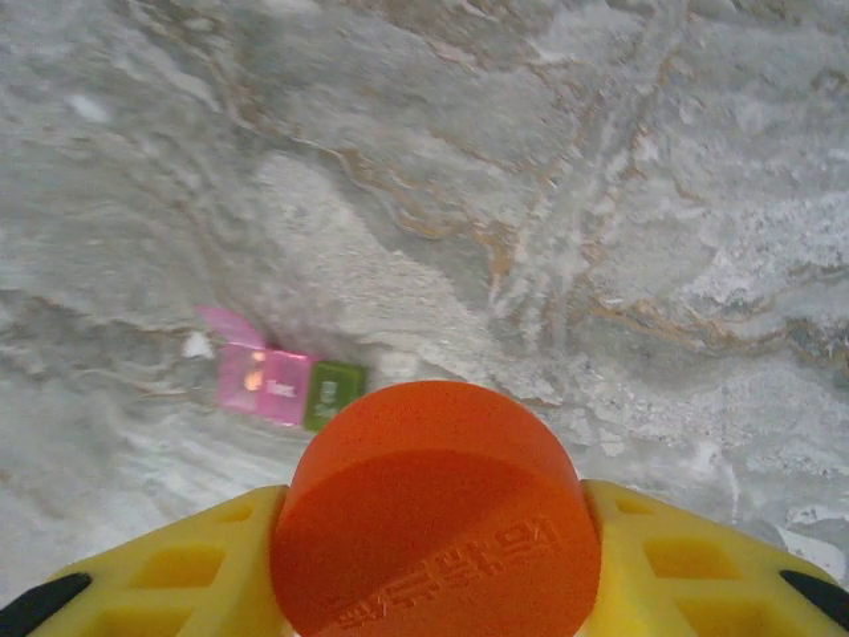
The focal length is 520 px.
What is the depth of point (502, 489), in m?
0.068
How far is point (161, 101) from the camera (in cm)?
33.3
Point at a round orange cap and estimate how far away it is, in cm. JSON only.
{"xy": [434, 516], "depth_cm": 6.9}
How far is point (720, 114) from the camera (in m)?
0.261
